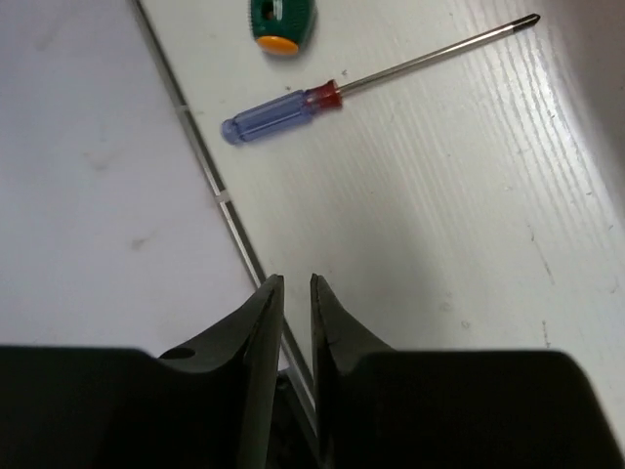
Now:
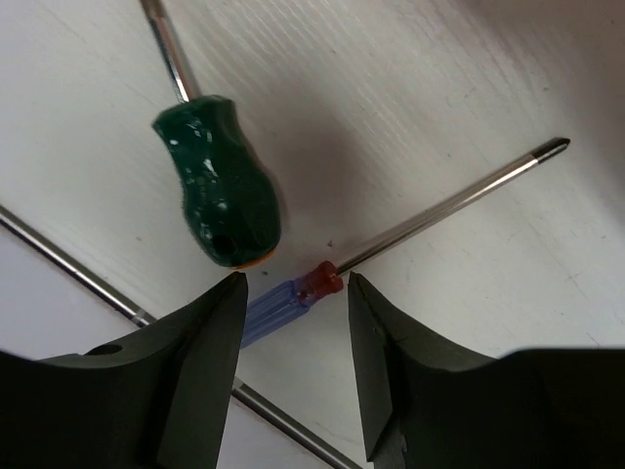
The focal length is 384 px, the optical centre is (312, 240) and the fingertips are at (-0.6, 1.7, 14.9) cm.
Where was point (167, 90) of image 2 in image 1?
out of view
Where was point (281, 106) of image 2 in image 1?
out of view
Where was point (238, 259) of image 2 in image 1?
[275, 23]
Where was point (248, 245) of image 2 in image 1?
[286, 14]
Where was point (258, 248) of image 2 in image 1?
[292, 21]
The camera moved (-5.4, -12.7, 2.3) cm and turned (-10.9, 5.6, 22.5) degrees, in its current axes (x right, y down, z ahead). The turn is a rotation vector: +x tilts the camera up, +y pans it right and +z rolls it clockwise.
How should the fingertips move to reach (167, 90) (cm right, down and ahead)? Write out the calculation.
Same point in image 1: out of view, so can't triangulate
Depth by eye ~ 14.1 cm
Right of the camera = (x - centre x) * depth / focal length = (167 - 312) * 14.1 / 384 = -5.3 cm
Down from the camera = (y - centre y) * depth / focal length = (90 - 240) * 14.1 / 384 = -5.5 cm
From the fingertips = (right, down, depth) - fingertips = (-5.3, -5.5, 14.1) - (-0.6, 1.7, 14.9) = (-4.7, -7.2, -0.8) cm
Between the fingers? no
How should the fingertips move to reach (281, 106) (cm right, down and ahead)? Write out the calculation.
Same point in image 1: out of view, so can't triangulate
Depth by eye ~ 13.9 cm
Right of the camera = (x - centre x) * depth / focal length = (281 - 312) * 13.9 / 384 = -1.1 cm
Down from the camera = (y - centre y) * depth / focal length = (106 - 240) * 13.9 / 384 = -4.9 cm
From the fingertips = (right, down, depth) - fingertips = (-1.1, -4.9, 13.9) - (-0.6, 1.7, 14.9) = (-0.5, -6.6, -1.0) cm
Between the fingers? no
